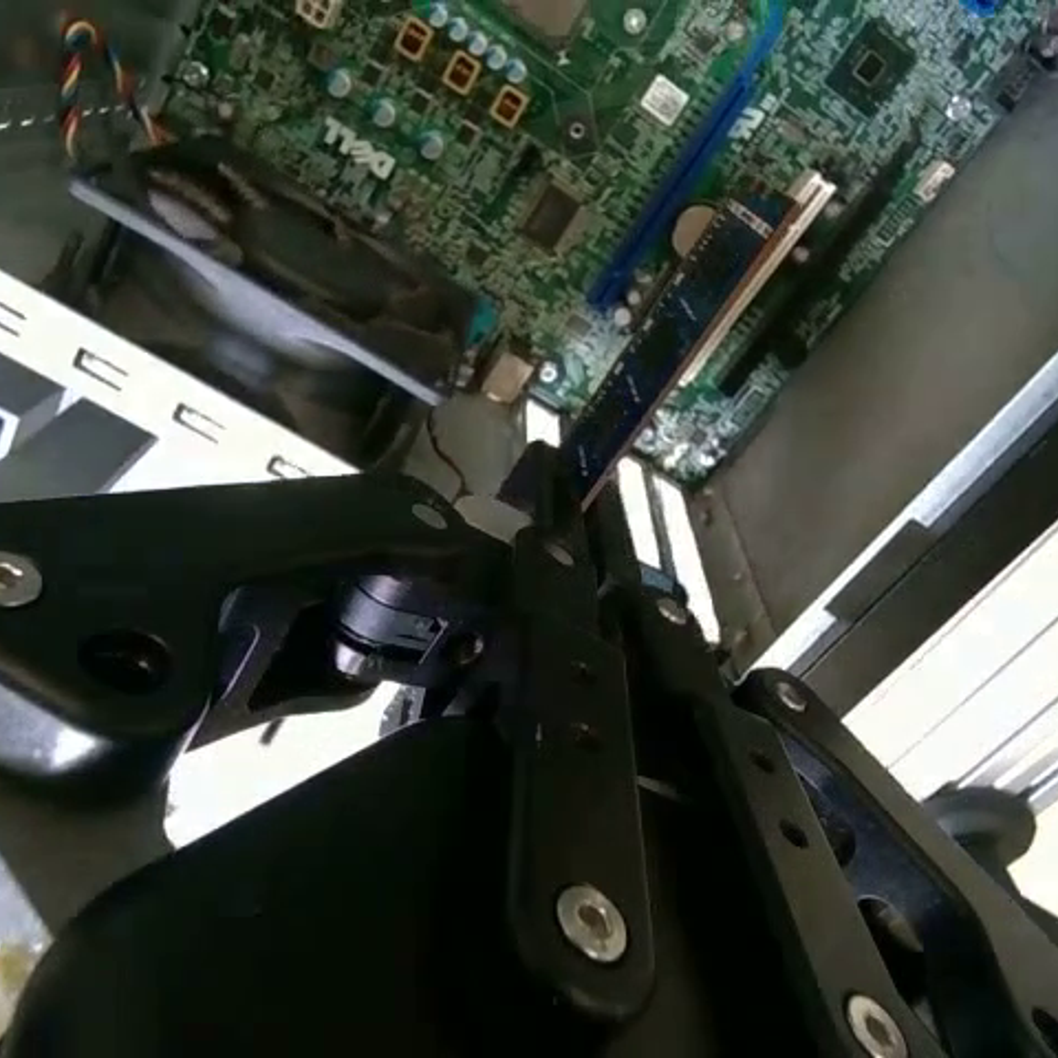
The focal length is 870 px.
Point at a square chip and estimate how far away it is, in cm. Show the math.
Location: (876, 65)
Edges: (848, 49), (896, 87)
Span in pixels = sqrt((896 - 848)^2 + (87 - 49)^2) = 61 px
Physical span ≈ 2.1 cm
Distance = focal length * physical span / span in pixels = 870 * 2.1 / 61 = 30.0 cm
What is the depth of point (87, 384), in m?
0.182
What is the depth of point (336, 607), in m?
0.103
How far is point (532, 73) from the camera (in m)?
0.292
